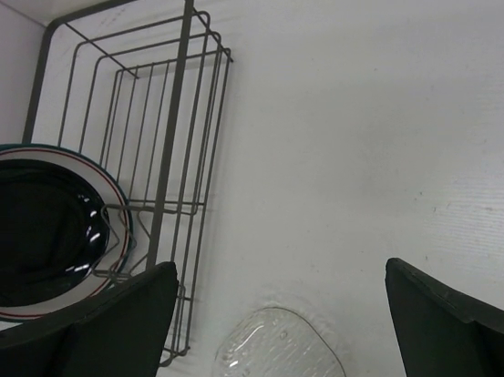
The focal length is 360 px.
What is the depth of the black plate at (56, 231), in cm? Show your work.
Physical size ≈ 15.5 cm
Opposite edges: (54, 164), (54, 297)
Apparent size = 297 - 164 = 133 px
Depth = focal length × physical size / apparent size = 360 × 15.5 / 133 = 42.0 cm
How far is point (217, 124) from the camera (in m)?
0.443
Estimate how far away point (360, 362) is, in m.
0.329
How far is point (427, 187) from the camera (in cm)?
32.2
